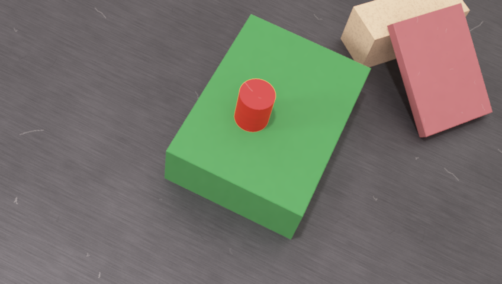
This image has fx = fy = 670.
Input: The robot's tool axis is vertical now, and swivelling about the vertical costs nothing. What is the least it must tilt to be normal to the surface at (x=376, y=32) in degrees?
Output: Around 0°
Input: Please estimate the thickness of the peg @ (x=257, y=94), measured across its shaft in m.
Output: Around 0.02 m
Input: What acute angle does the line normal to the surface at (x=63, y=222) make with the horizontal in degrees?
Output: Around 90°
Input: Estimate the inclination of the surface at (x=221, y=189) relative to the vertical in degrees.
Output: Around 0°
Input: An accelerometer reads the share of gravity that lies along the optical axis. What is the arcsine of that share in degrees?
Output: Around 60°
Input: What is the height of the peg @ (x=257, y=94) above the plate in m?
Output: Around 0.03 m
